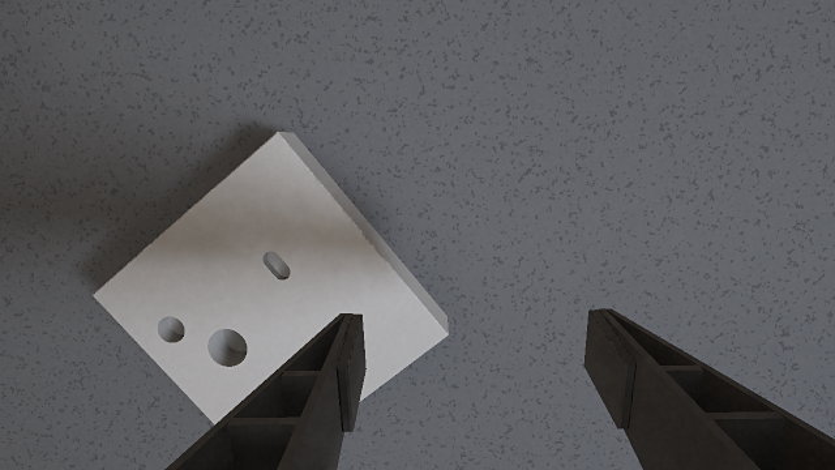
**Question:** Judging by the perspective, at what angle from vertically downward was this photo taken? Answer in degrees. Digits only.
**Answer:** 10

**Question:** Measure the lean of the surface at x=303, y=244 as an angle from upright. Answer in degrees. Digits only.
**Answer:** 90

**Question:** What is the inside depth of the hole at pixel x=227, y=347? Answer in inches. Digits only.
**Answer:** 0.5

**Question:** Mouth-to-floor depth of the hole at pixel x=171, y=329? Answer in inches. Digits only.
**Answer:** 0.3

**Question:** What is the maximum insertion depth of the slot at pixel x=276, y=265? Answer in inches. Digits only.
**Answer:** 0.2

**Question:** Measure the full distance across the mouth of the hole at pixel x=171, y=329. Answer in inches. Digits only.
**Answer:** 0.4

